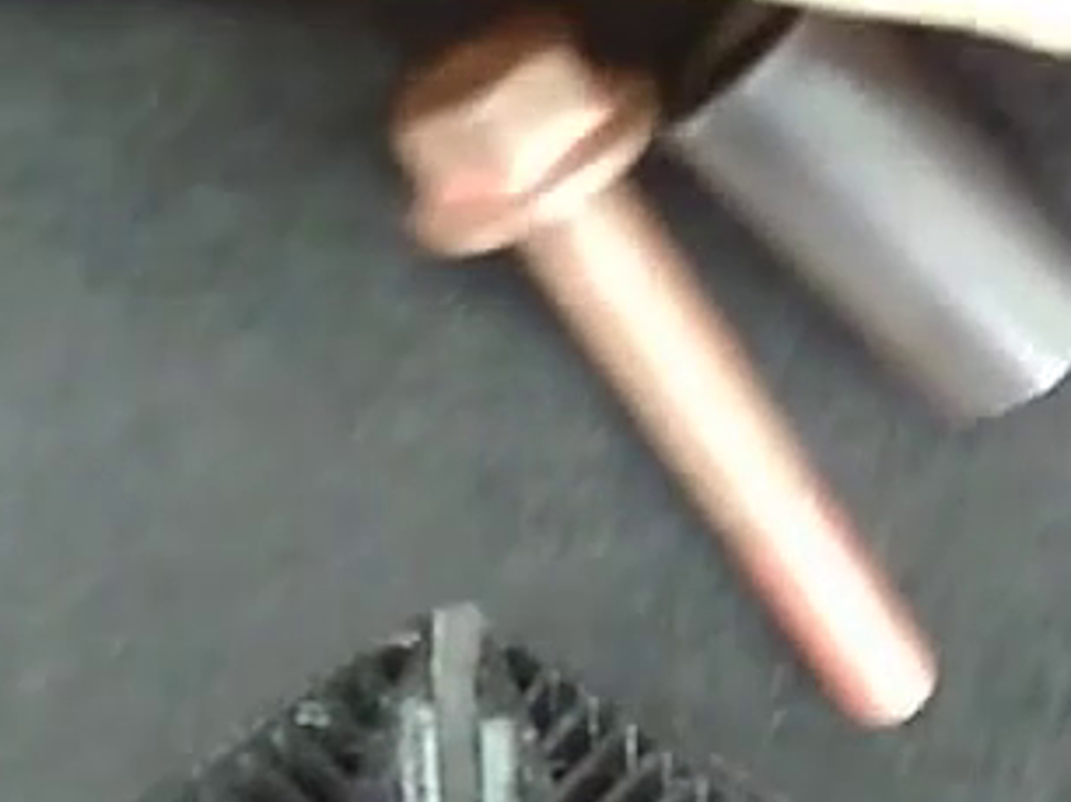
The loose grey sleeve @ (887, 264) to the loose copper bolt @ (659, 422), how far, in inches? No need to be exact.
1 inch
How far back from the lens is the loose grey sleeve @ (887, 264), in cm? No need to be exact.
12 centimeters
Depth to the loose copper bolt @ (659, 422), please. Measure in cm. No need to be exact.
13 centimeters
